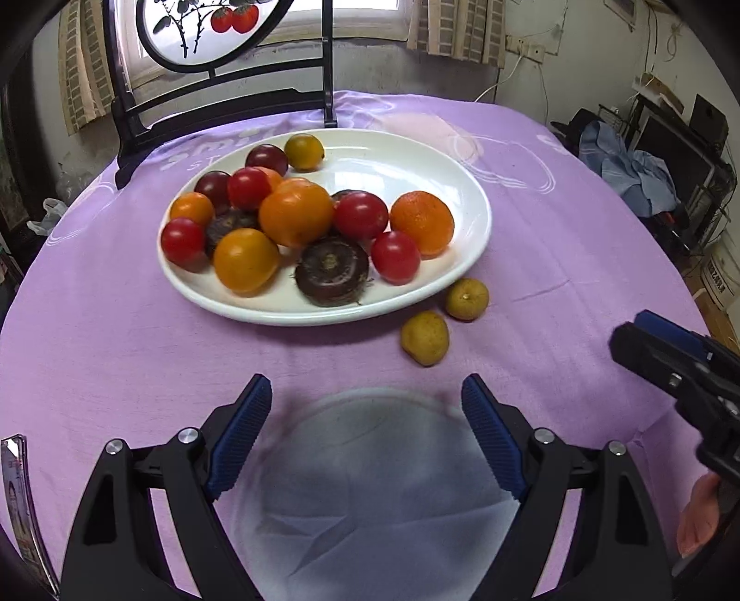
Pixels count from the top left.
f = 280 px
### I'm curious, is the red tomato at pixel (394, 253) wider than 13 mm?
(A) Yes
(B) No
(A) Yes

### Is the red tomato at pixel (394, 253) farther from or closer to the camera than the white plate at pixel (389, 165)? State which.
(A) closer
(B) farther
(A) closer

